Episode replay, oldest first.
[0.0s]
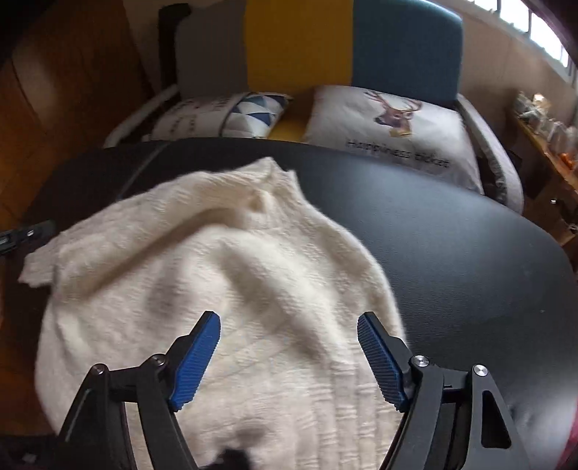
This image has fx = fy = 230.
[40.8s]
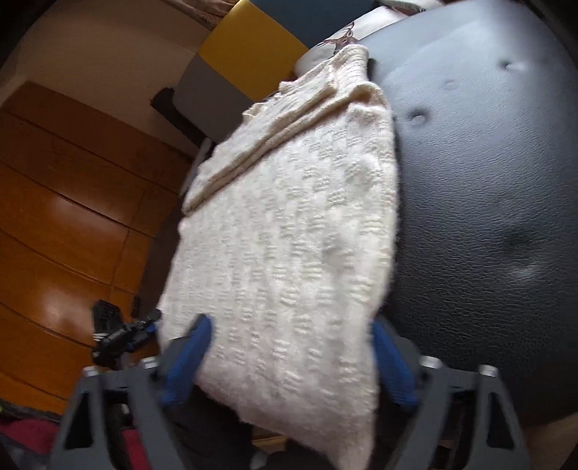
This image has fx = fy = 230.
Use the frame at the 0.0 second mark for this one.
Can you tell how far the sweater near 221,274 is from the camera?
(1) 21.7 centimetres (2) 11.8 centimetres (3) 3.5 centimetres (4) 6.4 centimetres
1
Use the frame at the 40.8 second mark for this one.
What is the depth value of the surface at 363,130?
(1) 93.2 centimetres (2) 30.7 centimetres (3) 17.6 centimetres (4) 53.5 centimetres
3
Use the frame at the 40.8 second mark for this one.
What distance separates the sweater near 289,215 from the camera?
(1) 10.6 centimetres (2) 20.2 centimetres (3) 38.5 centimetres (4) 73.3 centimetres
2
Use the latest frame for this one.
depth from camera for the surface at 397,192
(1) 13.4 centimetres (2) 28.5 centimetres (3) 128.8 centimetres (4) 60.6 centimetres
1
